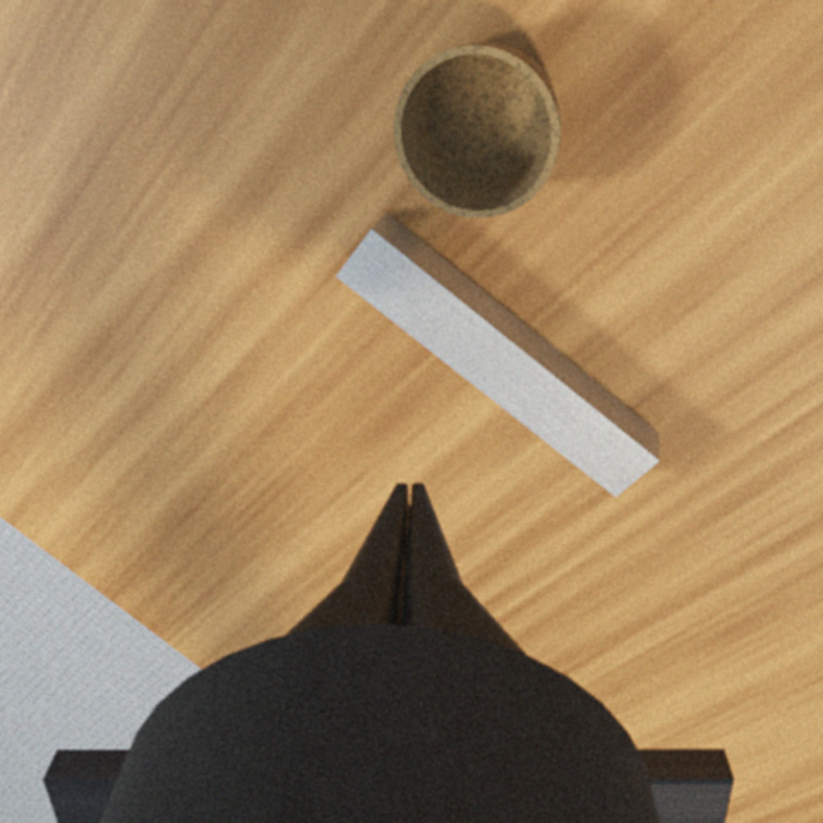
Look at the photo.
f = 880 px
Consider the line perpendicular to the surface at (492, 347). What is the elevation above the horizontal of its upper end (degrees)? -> Approx. 90 deg.
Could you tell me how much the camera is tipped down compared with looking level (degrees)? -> Approx. 56 deg.
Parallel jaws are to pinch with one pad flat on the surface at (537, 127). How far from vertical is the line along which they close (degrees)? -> Approx. 0 deg.
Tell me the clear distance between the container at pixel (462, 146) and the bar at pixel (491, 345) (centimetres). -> Approx. 1.9 centimeters.
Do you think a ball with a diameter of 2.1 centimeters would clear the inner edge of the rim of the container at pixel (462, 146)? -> Yes.
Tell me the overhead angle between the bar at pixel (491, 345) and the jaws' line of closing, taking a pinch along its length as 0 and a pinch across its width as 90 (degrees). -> Approx. 38 deg.
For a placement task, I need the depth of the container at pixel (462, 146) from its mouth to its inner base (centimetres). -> Approx. 1.8 centimeters.
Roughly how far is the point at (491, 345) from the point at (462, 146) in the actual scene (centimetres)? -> Approx. 5.3 centimeters.
